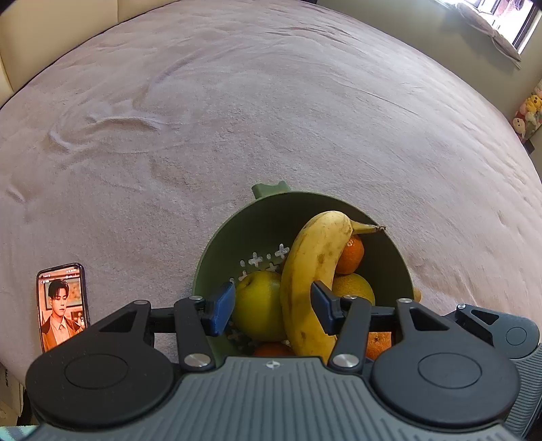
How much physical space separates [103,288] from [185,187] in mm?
155

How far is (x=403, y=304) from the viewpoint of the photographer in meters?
0.091

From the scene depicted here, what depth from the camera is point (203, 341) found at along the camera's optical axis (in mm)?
71

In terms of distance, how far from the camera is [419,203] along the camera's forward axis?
1.199 ft

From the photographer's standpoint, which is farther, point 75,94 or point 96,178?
point 75,94

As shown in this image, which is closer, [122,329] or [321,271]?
[122,329]

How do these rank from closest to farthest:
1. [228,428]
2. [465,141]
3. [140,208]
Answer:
[228,428]
[140,208]
[465,141]

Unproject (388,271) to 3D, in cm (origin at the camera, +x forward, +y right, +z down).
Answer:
(23.0, 11.5, 4.4)

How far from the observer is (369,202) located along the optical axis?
0.342 m

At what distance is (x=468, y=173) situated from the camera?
453 millimetres

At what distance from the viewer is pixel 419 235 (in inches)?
13.13

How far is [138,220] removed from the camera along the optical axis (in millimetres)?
262

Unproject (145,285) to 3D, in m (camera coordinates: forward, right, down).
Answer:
(0.233, -0.131, 0.060)

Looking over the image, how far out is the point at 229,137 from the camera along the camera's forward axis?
1.145 feet

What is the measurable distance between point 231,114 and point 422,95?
2.036ft

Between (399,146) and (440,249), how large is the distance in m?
0.214

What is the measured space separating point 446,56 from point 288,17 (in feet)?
5.310

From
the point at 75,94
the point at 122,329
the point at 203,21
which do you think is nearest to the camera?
the point at 122,329

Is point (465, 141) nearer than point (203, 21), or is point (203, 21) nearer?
point (465, 141)

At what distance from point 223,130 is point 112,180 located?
17.5cm

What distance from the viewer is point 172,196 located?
0.936 feet

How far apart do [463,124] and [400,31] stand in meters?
1.537

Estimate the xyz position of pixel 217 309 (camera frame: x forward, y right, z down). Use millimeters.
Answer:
(104, -24, 36)
